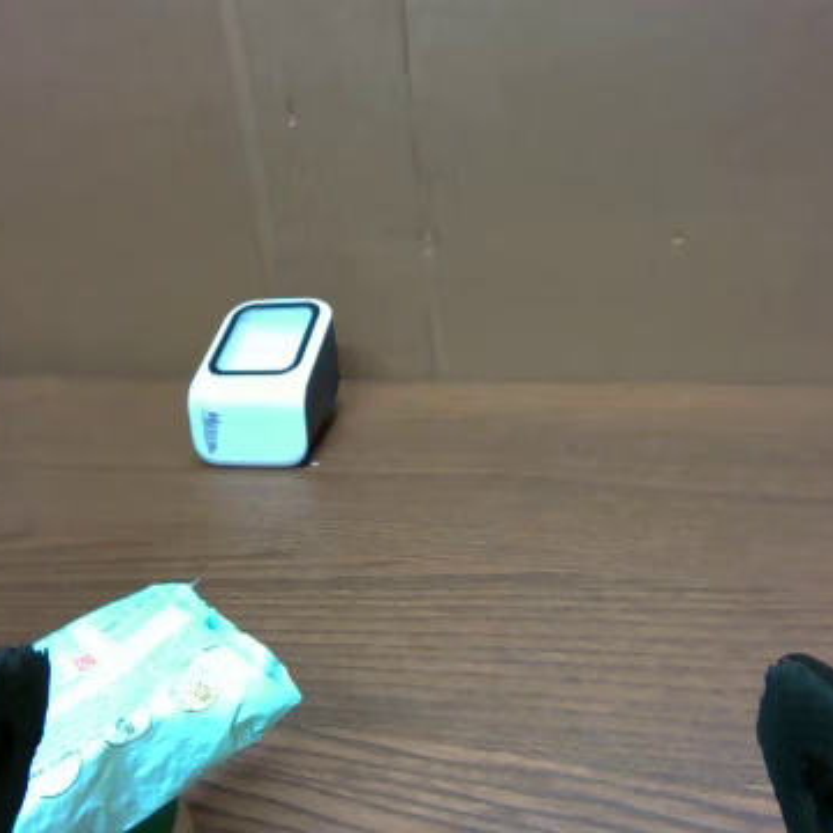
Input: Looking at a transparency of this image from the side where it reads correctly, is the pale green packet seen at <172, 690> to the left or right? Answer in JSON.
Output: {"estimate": "left"}
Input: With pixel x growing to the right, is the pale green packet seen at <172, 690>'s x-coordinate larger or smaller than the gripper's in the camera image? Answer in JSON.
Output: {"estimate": "smaller"}
